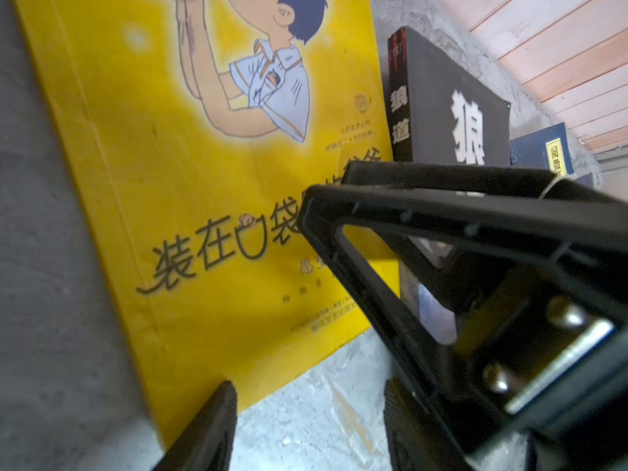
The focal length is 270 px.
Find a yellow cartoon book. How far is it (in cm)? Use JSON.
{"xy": [214, 99], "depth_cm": 10.5}
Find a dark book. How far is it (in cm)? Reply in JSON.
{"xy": [447, 117], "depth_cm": 17.5}
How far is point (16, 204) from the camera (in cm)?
7.8
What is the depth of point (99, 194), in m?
0.086
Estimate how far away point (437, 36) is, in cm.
20.8
